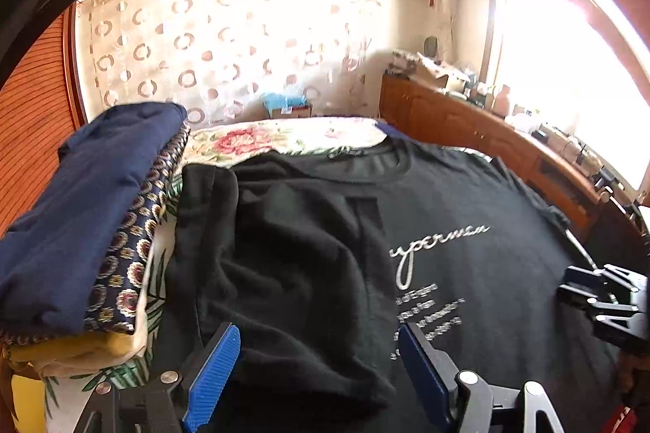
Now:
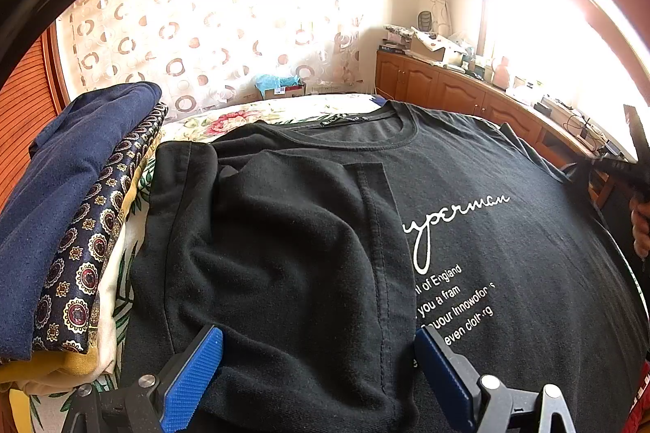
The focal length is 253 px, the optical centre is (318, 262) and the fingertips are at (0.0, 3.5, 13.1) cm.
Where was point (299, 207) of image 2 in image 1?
[307, 231]
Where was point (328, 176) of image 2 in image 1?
[331, 206]
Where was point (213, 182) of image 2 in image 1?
[237, 204]
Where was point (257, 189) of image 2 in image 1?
[274, 214]
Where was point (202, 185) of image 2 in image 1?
[227, 206]
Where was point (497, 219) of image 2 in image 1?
[473, 246]
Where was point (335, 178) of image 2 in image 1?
[337, 208]
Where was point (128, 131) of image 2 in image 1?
[161, 150]
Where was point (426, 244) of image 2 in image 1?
[408, 266]
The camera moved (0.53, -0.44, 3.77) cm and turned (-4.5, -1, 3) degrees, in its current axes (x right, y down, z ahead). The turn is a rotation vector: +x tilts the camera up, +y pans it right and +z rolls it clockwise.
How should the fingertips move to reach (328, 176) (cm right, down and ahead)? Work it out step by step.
Match in image 1: (331, 206)
Lens distortion: small
Corrected for the turn = (331, 206) rotated by (4.5, 1, -3) degrees = (332, 184)
Parallax in y = 184 − 176 = 8 px, too small to triangulate
Depth by eye ≈ 16.3 cm
Right of the camera ≈ 0.7 cm
Down from the camera ≈ -5.8 cm
From the fingertips = (right, down, depth) − fingertips = (0.7, -5.8, 16.3) − (0.0, 3.5, 13.1) = (0.7, -9.3, 3.2) cm
Between the fingers? no
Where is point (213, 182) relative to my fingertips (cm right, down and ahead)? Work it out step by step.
Match in image 1: (237, 204)
Lens distortion: too large to triangulate
Depth by eye ≈ 16.5 cm
Right of the camera ≈ -7.6 cm
Down from the camera ≈ -5.8 cm
From the fingertips = (right, down, depth) − fingertips = (-7.6, -5.8, 16.5) − (0.0, 3.5, 13.1) = (-7.6, -9.3, 3.4) cm
Between the fingers? no
